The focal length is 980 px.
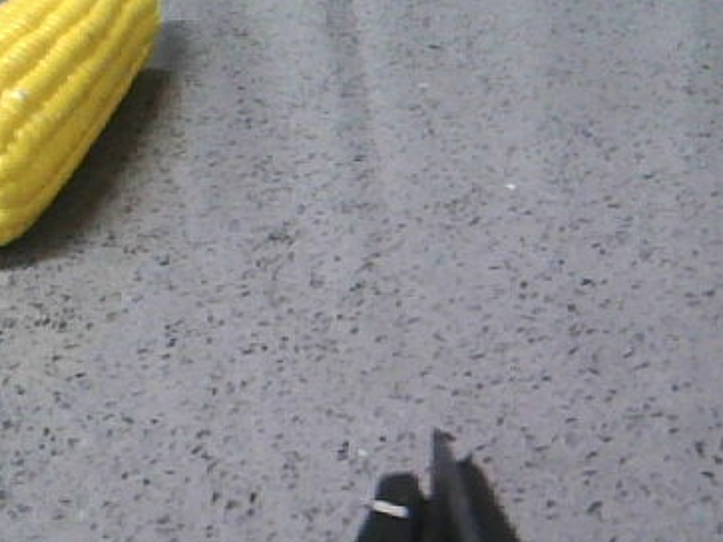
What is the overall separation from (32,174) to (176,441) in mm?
100

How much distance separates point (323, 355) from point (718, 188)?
0.389 feet

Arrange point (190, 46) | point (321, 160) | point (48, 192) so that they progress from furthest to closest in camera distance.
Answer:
point (190, 46)
point (321, 160)
point (48, 192)

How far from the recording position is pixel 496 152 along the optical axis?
29.5 cm

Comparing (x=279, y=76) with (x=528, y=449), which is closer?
(x=528, y=449)

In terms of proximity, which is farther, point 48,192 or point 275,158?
point 275,158

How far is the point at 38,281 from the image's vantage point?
0.27 metres

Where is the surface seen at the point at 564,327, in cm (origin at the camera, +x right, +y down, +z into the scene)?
(4.6, 1.3, 22.1)

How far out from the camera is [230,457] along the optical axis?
202 mm

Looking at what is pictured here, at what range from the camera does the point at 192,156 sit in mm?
320

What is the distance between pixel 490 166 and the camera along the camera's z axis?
288 mm

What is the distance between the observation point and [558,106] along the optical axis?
1.033ft

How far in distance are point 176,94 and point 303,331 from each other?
0.16 metres

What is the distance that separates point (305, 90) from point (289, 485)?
0.630 feet

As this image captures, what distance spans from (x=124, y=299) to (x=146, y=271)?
0.041 ft

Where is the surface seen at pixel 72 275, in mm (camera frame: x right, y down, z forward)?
(-77, 1, 268)

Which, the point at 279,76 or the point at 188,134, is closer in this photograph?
the point at 188,134

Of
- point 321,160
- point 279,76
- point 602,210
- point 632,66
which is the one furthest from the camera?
point 279,76

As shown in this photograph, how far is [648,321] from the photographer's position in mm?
218

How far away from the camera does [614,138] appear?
0.957 ft

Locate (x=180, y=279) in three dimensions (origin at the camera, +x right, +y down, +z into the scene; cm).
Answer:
(-4.7, 0.2, 26.0)

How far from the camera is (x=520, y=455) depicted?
0.19m

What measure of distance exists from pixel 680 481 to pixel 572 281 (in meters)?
0.07
